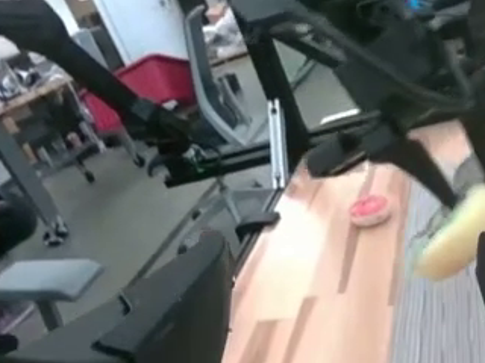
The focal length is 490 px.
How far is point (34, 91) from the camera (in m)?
3.257
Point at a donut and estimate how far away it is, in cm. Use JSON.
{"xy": [370, 210], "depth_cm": 56.0}
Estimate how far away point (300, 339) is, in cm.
42.7
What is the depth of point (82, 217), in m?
3.635
